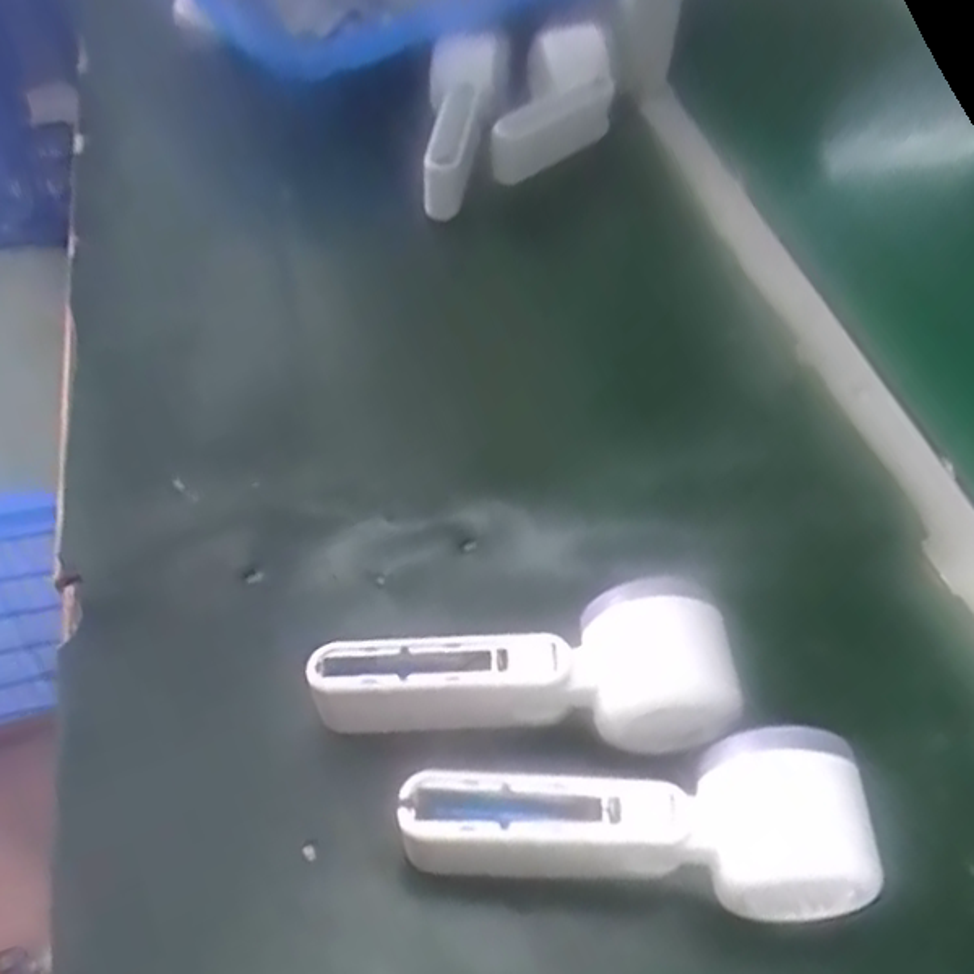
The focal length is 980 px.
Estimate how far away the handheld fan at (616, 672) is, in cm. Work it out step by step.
Edges: (320, 719), (727, 636)
Physical span ~ 16.4 cm
Span in pixels = sqrt((727 - 320)**2 + (719 - 636)**2) = 415 px
Distance from the camera = focal length * physical span / span in pixels = 980 * 16.4 / 415 = 38.7 cm
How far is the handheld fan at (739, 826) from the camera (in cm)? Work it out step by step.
Edges: (398, 823), (871, 823)
Physical span ~ 17.0 cm
Span in pixels = 871 - 398 = 473 px
Distance from the camera = focal length * physical span / span in pixels = 980 * 17.0 / 473 = 35.2 cm
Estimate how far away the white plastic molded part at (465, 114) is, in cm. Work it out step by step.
Edges: (462, 33), (451, 218)
Physical span ~ 12.0 cm
Span in pixels = sqrt((462 - 451)**2 + (218 - 33)**2) = 185 px
Distance from the camera = focal length * physical span / span in pixels = 980 * 12.0 / 185 = 63.6 cm
